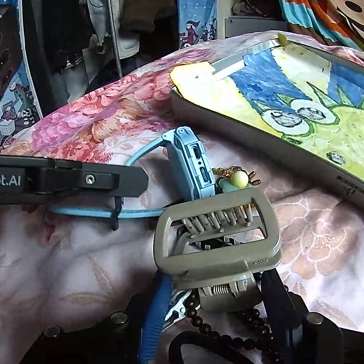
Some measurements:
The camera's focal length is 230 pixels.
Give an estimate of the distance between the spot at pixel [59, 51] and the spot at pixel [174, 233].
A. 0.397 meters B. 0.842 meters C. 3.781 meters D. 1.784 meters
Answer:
B. 0.842 meters
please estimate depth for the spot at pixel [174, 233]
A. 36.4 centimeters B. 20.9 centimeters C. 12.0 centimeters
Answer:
C. 12.0 centimeters
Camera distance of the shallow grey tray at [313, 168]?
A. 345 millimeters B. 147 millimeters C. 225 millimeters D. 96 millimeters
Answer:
B. 147 millimeters
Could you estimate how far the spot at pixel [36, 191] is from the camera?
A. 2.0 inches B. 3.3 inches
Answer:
B. 3.3 inches
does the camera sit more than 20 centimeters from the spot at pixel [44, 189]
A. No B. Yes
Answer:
A. No
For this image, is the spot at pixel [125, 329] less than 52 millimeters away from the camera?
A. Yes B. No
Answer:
B. No
